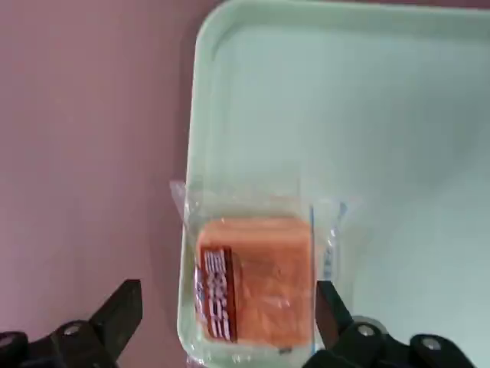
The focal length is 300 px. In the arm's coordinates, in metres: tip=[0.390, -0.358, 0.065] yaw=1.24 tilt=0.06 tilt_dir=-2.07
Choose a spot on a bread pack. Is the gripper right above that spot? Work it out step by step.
Bread pack: pixel (256, 280)
Spot straight below the gripper: (233, 274)
Offset right in the image ≈ 0.013 m
Offset up in the image ≈ -0.004 m
Image right, in the arm's axes = (cos(yaw), sin(yaw)) = (cos(1.24), sin(1.24)) = (0.325, 0.946)
Image up, in the arm's axes = (-sin(yaw), cos(yaw)) = (-0.946, 0.325)
Move = offset right * image right + offset up * image up = 0.013 * (0.325, 0.946) + (-0.004) * (-0.946, 0.325) = (0.008, 0.011) m
Goal = tip + move = (0.390, -0.358) + (0.008, 0.011) = (0.398, -0.347) m
Length of the move = sqrt(0.008^2 + 0.011^2) = 0.014 m
Lined up (within 0.02 m)? 0.014 < 0.02, so yes
